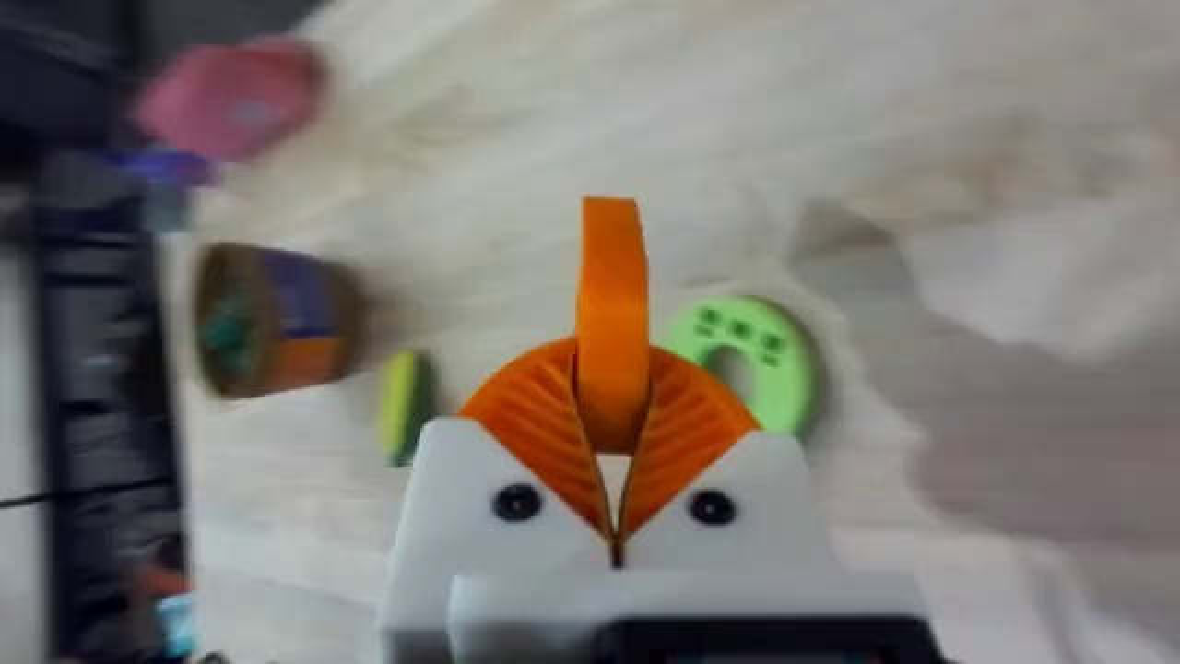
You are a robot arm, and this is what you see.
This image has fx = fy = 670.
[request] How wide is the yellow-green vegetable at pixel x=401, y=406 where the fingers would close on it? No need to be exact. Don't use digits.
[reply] Four centimetres
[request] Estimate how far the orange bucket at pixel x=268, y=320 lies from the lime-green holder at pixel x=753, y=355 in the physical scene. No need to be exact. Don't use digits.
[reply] Forty centimetres
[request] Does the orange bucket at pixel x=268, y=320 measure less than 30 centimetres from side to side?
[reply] Yes
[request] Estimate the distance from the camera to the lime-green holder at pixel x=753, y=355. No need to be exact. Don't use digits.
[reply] Thirty-five centimetres
